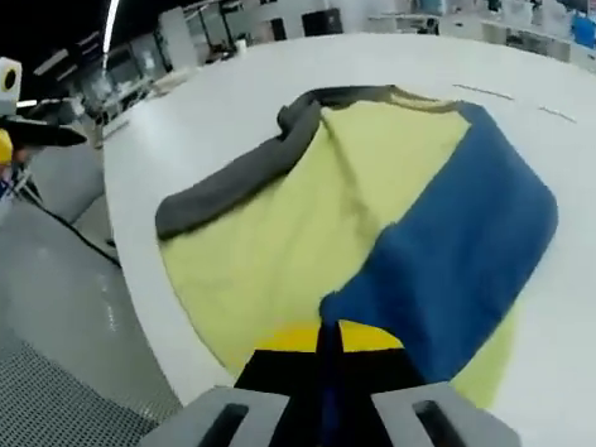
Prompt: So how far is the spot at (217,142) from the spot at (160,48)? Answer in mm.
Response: 8170mm

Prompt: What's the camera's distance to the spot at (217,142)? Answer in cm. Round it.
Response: 43cm

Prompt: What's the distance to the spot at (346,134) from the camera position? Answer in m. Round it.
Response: 0.31m

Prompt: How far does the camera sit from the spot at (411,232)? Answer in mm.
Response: 185mm

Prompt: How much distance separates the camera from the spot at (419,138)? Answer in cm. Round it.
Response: 28cm

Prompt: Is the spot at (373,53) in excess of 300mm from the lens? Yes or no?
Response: yes

